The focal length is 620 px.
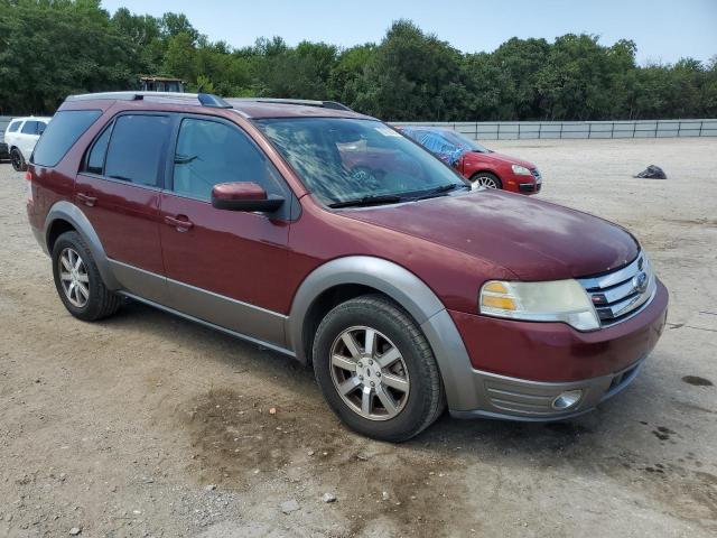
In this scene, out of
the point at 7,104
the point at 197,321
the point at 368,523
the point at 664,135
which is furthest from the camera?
the point at 7,104

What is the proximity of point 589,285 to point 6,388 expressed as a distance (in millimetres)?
3552

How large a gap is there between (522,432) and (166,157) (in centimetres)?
285

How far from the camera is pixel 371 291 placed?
10.7 ft

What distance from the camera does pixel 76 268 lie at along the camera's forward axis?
5.00 meters

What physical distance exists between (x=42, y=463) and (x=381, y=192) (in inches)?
91.7

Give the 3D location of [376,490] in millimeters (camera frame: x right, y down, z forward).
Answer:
(86, 1033, 2891)

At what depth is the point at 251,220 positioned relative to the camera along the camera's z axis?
361 cm

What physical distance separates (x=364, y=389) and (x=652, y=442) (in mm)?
1550

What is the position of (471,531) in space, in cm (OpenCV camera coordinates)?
(47, 110, 260)

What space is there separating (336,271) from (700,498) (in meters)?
2.00

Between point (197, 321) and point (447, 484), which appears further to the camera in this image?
point (197, 321)

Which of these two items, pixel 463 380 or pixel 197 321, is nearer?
pixel 463 380

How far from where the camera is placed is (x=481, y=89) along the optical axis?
224ft

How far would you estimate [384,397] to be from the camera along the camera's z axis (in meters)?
3.20

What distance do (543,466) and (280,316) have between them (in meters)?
1.62

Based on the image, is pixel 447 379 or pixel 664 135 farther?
pixel 664 135

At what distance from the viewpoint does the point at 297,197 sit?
3.47 metres

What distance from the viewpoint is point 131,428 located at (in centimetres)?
345

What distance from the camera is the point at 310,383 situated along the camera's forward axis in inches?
159

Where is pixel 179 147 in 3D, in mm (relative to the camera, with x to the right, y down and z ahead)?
(-1185, -806, 4109)

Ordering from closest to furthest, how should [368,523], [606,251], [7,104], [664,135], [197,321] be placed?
[368,523] < [606,251] < [197,321] < [664,135] < [7,104]

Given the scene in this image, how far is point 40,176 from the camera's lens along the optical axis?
5227mm
